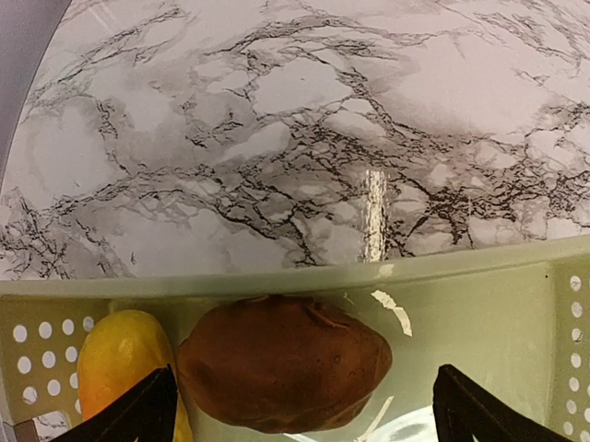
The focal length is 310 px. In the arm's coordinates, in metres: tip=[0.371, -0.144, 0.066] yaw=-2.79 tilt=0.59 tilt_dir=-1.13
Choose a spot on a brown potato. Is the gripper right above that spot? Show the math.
Brown potato: at (271, 364)
Going straight down, the gripper lands at: (304, 386)
Offset right in the picture ≈ -0.011 m
Offset up in the picture ≈ 0.008 m
Picture right, in the arm's axes = (cos(yaw), sin(yaw)) = (cos(-2.79), sin(-2.79)) = (-0.939, -0.344)
Picture up, in the arm's axes = (-sin(yaw), cos(yaw)) = (0.344, -0.939)
Move = offset right × picture right + offset up × picture up = -0.011 × (-0.939, -0.344) + 0.008 × (0.344, -0.939) = (0.013, -0.004) m
Goal = tip + move = (0.371, -0.144) + (0.013, -0.004) = (0.384, -0.148) m
Length of the move = √(0.013² + (-0.004)²) = 0.014 m
Lined up (within 0.02 m)? 0.014 < 0.02, so yes
